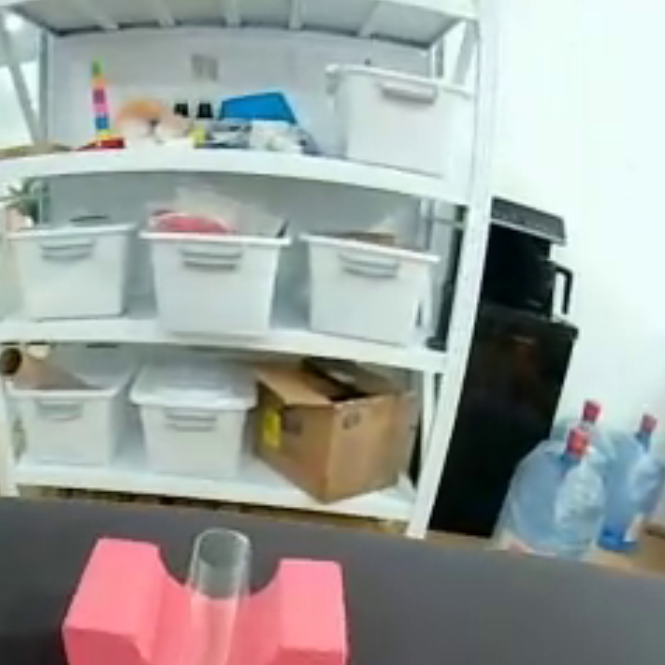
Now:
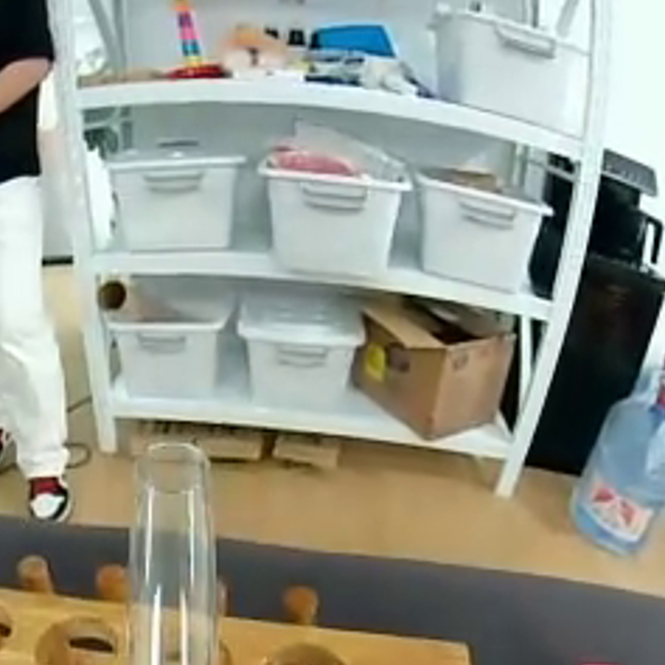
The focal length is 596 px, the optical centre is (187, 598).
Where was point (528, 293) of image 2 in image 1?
[420, 345]
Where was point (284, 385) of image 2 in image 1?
[179, 452]
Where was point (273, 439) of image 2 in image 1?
[172, 506]
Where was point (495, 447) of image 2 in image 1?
[398, 510]
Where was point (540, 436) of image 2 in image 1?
[443, 495]
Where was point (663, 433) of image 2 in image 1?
[573, 479]
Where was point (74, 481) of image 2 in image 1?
out of view
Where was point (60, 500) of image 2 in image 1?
out of view
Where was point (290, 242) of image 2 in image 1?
[172, 304]
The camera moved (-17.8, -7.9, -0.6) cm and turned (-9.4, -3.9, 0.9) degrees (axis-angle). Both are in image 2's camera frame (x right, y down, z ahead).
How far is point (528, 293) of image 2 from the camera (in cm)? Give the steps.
In image 1: (420, 345)
Lens distortion: too large to triangulate
Depth by eye ≈ 108.0 cm
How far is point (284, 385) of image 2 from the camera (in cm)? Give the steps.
In image 1: (179, 452)
Lens distortion: too large to triangulate
Depth by eye ≈ 140.6 cm
